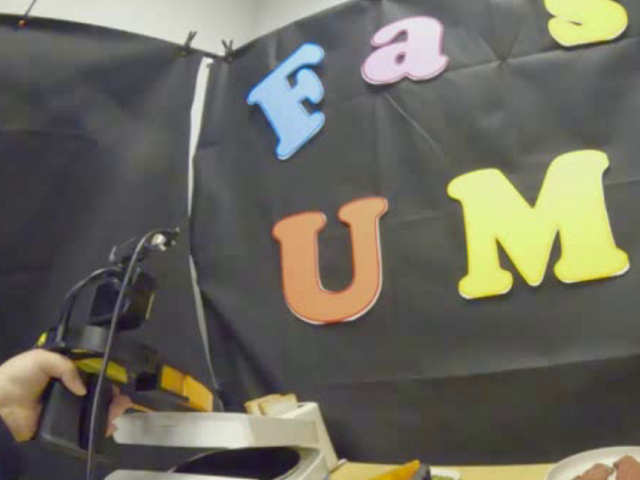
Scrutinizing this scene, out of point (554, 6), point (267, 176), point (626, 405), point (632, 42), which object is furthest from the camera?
point (267, 176)

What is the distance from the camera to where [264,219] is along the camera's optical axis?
1.184m

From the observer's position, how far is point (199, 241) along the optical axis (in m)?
1.237

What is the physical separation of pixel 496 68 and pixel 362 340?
2.502ft

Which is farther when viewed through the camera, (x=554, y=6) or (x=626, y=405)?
(x=554, y=6)

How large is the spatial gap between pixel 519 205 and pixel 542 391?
432 millimetres

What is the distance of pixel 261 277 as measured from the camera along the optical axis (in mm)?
1144

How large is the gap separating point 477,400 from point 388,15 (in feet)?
3.721

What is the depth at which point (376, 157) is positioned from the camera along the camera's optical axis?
1073 millimetres

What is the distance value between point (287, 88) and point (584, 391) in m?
1.125

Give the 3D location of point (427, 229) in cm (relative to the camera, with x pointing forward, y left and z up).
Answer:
(97.7, -23.0, 2.4)

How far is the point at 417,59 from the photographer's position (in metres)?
1.075

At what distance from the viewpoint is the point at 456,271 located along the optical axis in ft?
3.032

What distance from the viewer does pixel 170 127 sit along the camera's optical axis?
132.8 centimetres

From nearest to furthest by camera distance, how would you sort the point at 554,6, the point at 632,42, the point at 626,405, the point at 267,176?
the point at 626,405, the point at 632,42, the point at 554,6, the point at 267,176

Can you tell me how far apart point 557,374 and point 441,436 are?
0.966ft

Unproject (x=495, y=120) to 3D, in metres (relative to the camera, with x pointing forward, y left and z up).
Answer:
(0.938, -0.361, 0.305)

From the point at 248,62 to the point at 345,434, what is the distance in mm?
1167

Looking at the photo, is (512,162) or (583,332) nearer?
(583,332)

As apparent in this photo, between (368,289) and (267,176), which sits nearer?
(368,289)

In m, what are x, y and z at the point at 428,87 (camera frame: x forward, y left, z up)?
(1.042, -0.228, 0.415)

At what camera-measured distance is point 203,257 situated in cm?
122.0

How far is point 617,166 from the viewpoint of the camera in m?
0.765
